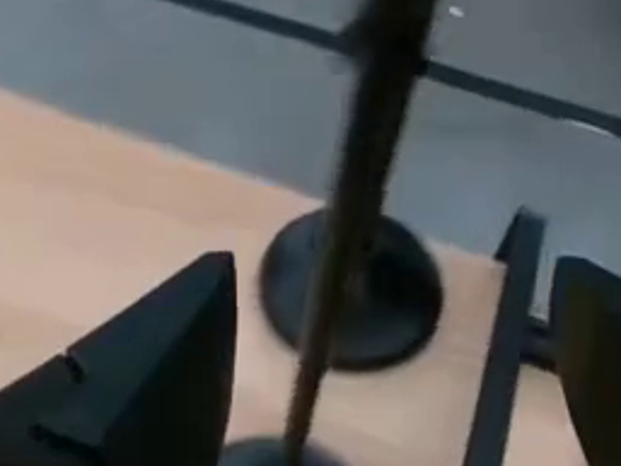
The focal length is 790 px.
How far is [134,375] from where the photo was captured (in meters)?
0.072

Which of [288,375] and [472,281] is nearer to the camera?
[288,375]

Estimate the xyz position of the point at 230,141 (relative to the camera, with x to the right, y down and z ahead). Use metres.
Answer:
(-0.175, -0.205, 1.726)

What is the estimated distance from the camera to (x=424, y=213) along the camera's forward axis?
1660mm

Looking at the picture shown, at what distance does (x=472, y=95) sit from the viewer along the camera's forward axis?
1.908m

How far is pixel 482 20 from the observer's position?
2.095 m

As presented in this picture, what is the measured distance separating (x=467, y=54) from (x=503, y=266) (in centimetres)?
179.1

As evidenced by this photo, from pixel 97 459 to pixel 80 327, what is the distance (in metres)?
0.223

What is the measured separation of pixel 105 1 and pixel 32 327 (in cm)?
185.9

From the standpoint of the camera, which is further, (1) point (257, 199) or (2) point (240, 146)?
(2) point (240, 146)

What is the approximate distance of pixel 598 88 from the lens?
1.971 meters

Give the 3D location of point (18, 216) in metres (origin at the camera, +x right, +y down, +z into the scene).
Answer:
(-0.110, -0.007, 0.299)

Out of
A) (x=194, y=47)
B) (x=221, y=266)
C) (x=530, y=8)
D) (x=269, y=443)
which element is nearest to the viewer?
(x=221, y=266)

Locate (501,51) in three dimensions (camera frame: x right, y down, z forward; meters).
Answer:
(0.505, -0.479, 2.022)

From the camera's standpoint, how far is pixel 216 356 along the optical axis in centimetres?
9.4

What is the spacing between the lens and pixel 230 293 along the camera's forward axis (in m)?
0.099

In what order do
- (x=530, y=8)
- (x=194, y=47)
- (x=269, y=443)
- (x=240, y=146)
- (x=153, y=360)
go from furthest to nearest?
1. (x=530, y=8)
2. (x=194, y=47)
3. (x=240, y=146)
4. (x=269, y=443)
5. (x=153, y=360)

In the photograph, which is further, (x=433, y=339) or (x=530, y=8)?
(x=530, y=8)

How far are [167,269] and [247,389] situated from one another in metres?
0.056

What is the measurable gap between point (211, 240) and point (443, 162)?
1499mm

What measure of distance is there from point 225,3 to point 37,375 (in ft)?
6.723

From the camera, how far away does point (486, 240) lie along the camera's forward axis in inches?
64.42

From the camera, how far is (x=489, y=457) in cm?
23.5
